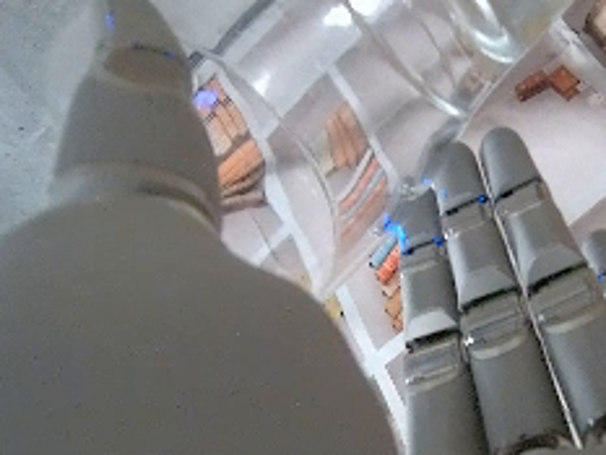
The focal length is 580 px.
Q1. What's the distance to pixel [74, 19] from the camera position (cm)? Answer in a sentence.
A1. The distance between the lens and pixel [74, 19] is 105.3 cm.

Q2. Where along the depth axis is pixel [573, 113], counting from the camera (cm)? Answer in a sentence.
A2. Measured from the camera, pixel [573, 113] is 54.0 cm away.

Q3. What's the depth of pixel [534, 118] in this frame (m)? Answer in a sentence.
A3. Pixel [534, 118] sits 0.567 m from the camera.

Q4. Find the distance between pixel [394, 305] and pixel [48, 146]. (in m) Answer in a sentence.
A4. The estimated distance from pixel [48, 146] to pixel [394, 305] is 0.848 m.

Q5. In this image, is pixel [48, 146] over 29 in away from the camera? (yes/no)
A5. Yes.

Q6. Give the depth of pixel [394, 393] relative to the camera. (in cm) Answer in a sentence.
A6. The range from the camera to pixel [394, 393] is 60.3 cm.

